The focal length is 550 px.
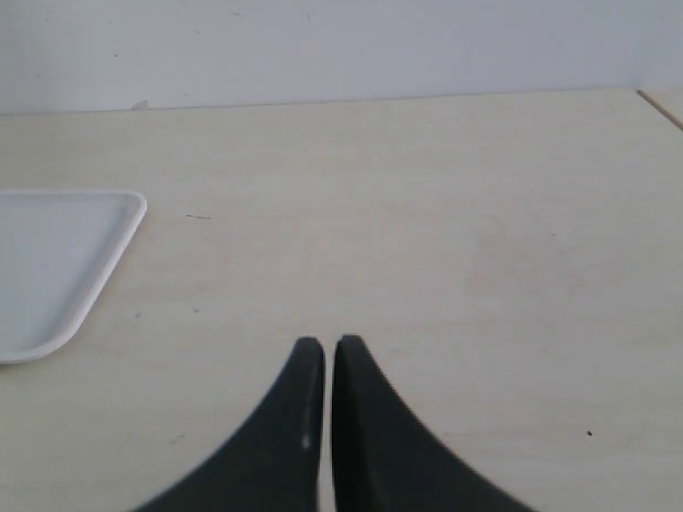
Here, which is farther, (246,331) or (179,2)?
(179,2)

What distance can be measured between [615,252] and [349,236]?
203mm

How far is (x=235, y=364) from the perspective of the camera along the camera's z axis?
0.344 m

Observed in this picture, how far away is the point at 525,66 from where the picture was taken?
2.160 feet

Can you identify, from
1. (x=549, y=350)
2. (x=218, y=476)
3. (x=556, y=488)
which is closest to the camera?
(x=218, y=476)

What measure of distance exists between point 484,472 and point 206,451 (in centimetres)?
14.4

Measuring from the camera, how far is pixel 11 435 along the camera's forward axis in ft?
1.015

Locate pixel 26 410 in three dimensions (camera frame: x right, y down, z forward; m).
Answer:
(-0.182, 0.089, 0.323)

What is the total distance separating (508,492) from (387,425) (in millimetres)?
226

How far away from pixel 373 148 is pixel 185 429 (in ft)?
1.166

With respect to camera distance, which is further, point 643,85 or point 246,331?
point 643,85

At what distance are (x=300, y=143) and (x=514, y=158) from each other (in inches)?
8.72

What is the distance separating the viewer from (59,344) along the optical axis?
35.5cm

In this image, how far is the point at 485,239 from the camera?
43.9 centimetres

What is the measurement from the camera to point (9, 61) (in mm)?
633

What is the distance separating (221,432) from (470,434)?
0.135m

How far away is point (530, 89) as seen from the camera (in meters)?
0.677

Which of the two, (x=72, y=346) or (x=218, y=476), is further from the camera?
(x=72, y=346)

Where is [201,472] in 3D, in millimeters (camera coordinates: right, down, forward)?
(-17, 27, 69)

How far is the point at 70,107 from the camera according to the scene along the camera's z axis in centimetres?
67.3

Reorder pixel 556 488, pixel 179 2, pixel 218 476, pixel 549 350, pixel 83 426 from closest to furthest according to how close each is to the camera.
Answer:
pixel 218 476, pixel 556 488, pixel 83 426, pixel 549 350, pixel 179 2

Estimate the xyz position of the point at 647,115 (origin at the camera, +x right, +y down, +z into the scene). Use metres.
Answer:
(0.340, -0.157, 0.613)

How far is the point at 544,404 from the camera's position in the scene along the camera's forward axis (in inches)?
12.41
